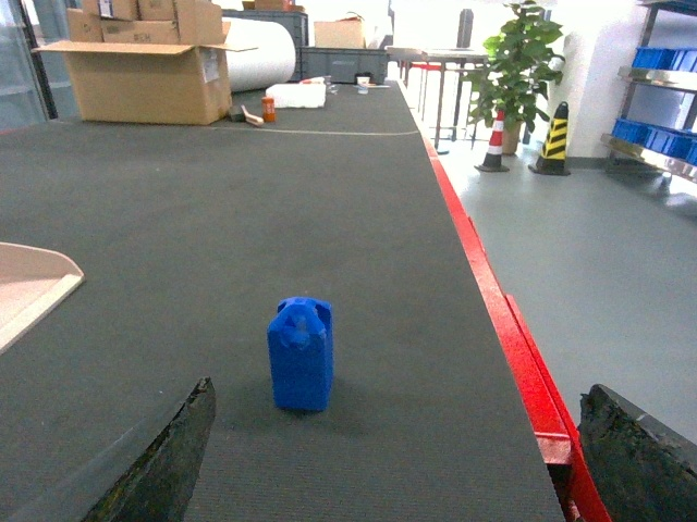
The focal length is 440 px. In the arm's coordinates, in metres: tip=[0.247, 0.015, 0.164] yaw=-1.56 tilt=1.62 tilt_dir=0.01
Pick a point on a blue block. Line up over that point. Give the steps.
Blue block: at (301, 355)
Going straight down, the gripper lands: below the picture
Offset right in the picture ≈ -0.056 m
Offset up in the picture ≈ 0.190 m
Picture right, in the arm's axes = (cos(yaw), sin(yaw)) = (cos(-1.56), sin(-1.56)) = (0.011, -1.000)
Picture up, in the arm's axes = (-sin(yaw), cos(yaw)) = (1.000, 0.011)
Move = offset right × picture right + offset up × picture up = -0.056 × (0.011, -1.000) + 0.190 × (1.000, 0.011) = (0.189, 0.058) m
New position = tip + move = (0.247, 0.015) + (0.189, 0.058) = (0.436, 0.073) m
Distance to move = √(0.189² + 0.058²) = 0.198 m
Lined up before moving (within 0.02 m)? 0.198 ≥ 0.02, so no
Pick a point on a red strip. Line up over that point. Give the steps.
Red strip: at (496, 317)
Going straight down, the gripper lands: below the picture
Offset right in the picture ≈ 0.145 m
Offset up in the picture ≈ 0.344 m
Picture right, in the arm's axes = (cos(yaw), sin(yaw)) = (cos(-1.56), sin(-1.56)) = (0.011, -1.000)
Picture up, in the arm's axes = (-sin(yaw), cos(yaw)) = (1.000, 0.011)
Move = offset right × picture right + offset up × picture up = 0.145 × (0.011, -1.000) + 0.344 × (1.000, 0.011) = (0.346, -0.141) m
New position = tip + move = (0.247, 0.015) + (0.346, -0.141) = (0.593, -0.126) m
Distance to move = √(0.346² + (-0.141)²) = 0.374 m
Lined up before moving (within 0.02 m)? 0.374 ≥ 0.02, so no
